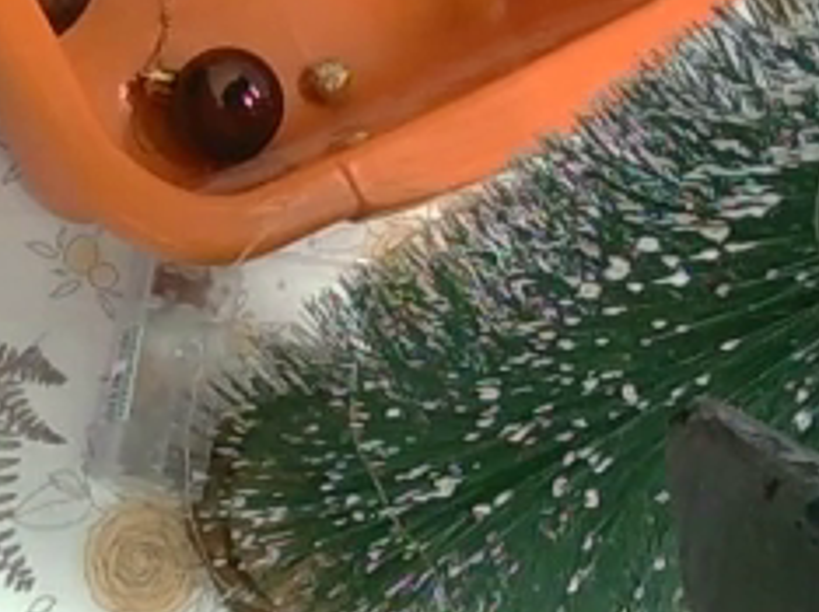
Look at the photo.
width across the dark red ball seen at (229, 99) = 3.5 centimeters
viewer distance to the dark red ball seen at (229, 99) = 43.6 centimeters
